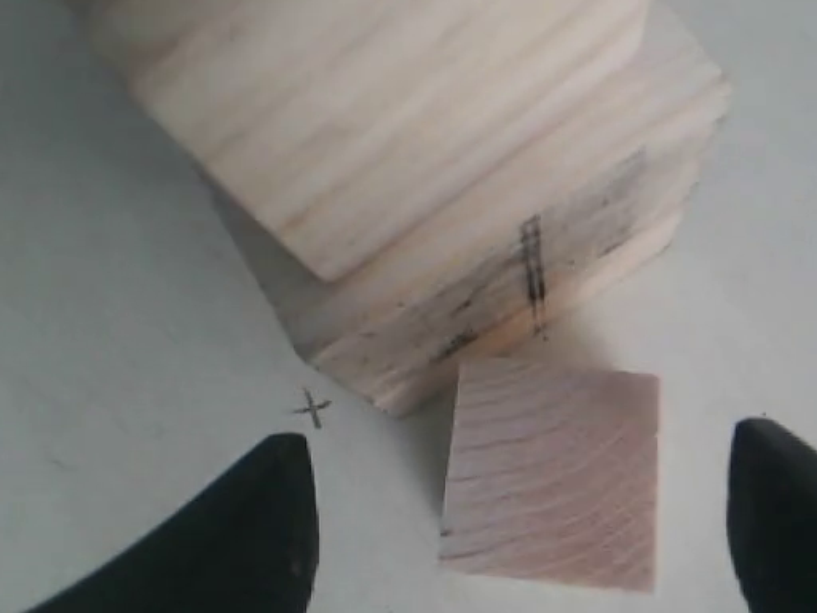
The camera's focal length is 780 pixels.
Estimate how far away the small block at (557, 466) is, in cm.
13.8
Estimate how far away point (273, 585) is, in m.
0.10
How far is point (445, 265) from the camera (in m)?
0.12
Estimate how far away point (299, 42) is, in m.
0.07
